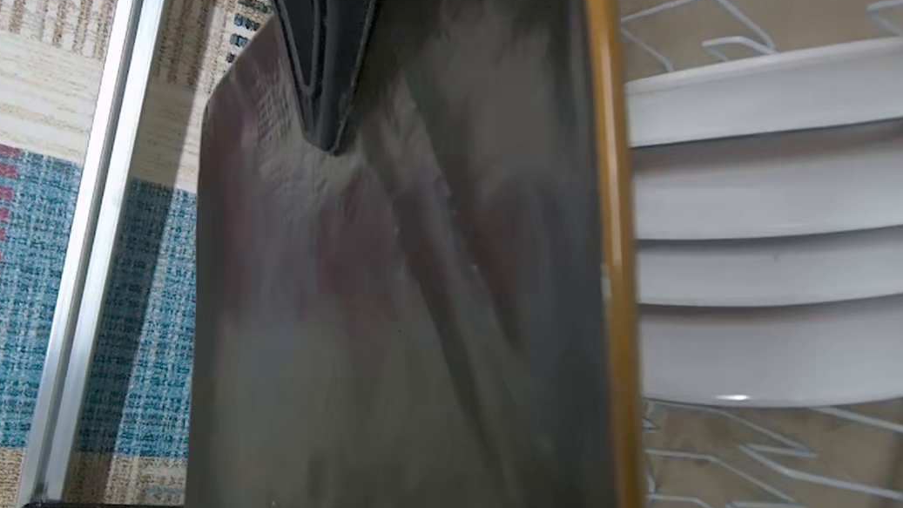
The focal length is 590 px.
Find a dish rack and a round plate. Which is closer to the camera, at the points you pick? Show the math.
Dish rack: at (758, 458), depth ≈ 32.6 cm
Round plate: at (898, 346), depth ≈ 17.3 cm
Compare the depths: 17.3 < 32.6
Closer: round plate
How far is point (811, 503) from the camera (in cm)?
29.9
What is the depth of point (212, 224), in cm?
21.3
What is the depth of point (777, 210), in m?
0.182
